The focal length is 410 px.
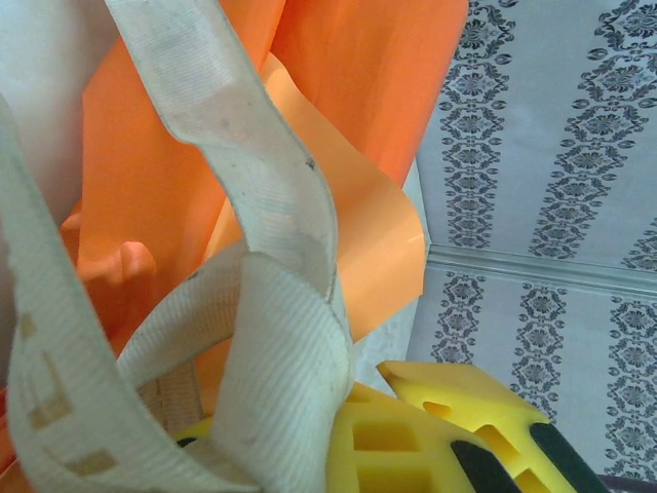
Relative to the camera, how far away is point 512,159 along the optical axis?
504 mm

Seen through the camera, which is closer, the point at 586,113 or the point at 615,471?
the point at 586,113

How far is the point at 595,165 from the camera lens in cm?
47.4

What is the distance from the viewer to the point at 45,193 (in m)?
0.110

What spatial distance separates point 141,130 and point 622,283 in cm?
77.8

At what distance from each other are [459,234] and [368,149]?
0.608 meters

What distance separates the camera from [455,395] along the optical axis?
3.89 inches

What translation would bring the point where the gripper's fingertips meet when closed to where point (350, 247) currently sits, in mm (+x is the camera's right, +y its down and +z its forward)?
(8, -35, 27)

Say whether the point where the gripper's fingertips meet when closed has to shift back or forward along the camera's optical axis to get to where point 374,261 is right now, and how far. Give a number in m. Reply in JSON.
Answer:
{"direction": "forward", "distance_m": 0.030}

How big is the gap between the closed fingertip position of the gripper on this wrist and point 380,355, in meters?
0.434

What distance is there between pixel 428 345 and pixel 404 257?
0.636 meters

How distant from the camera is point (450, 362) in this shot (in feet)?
2.297

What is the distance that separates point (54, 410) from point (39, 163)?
8.2 centimetres

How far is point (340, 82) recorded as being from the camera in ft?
0.480

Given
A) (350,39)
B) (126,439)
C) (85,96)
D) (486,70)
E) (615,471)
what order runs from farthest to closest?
(615,471) > (486,70) > (350,39) > (85,96) > (126,439)

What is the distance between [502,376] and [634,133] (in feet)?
1.361

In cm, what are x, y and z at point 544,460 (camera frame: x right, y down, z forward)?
(5.2, 4.9, 9.3)

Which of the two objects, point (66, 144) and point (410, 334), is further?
point (410, 334)

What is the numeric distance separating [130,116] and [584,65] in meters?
0.414

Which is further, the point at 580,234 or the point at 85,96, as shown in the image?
the point at 580,234

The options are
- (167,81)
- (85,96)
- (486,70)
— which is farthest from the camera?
(486,70)

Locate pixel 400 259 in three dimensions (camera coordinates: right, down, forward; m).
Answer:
(0.025, 0.003, 0.128)

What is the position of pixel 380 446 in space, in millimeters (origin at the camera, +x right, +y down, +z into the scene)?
(11, 35, 72)

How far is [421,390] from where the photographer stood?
99 millimetres

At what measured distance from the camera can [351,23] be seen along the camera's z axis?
0.493 feet

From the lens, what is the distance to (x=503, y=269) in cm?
72.9

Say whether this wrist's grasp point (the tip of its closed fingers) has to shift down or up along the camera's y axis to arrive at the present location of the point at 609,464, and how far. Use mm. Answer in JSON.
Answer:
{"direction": "down", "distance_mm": 275}
